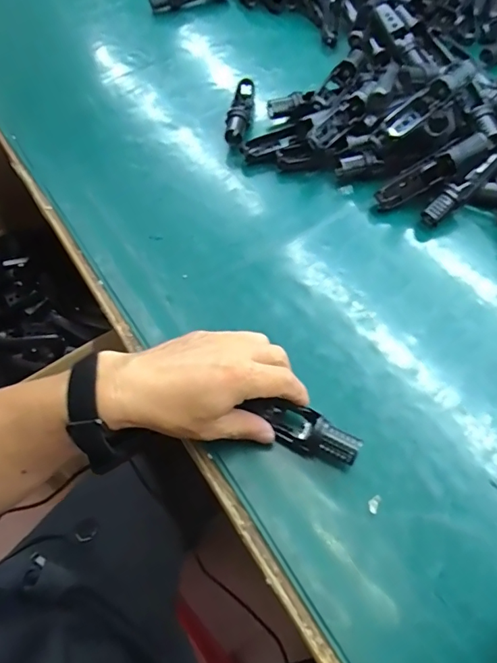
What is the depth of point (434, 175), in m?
0.495
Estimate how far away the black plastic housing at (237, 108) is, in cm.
59.8
